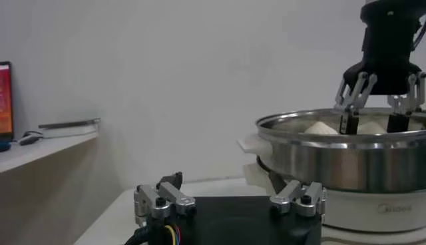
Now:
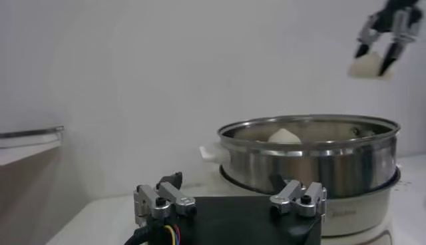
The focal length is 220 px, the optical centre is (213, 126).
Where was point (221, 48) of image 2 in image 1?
[252, 40]
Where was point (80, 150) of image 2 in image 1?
[115, 141]
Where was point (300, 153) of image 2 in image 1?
[345, 145]
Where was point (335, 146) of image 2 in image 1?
[385, 139]
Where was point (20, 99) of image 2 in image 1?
[62, 93]
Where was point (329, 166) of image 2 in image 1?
[378, 160]
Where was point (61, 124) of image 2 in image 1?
[98, 117]
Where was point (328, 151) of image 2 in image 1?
[376, 144]
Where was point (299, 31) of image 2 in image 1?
[335, 20]
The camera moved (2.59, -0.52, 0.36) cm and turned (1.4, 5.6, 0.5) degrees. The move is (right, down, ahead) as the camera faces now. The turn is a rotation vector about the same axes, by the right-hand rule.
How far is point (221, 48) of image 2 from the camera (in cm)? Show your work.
Same point in image 1: (252, 40)
Lens distortion: small
Without the rotation = (252, 40) rotated by (-1.4, -5.6, -0.5) degrees = (229, 47)
Shift in x = 229 − 221 = 8 px, too small to triangulate
Estimated depth ≈ 66.5 cm
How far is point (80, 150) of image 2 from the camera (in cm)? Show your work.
Same point in image 1: (115, 141)
Lens distortion: small
Without the rotation = (115, 141) rotated by (-1.4, -5.6, -0.5) degrees = (88, 148)
Shift in x = 88 − 80 = 8 px, too small to triangulate
Estimated depth ≈ 68.6 cm
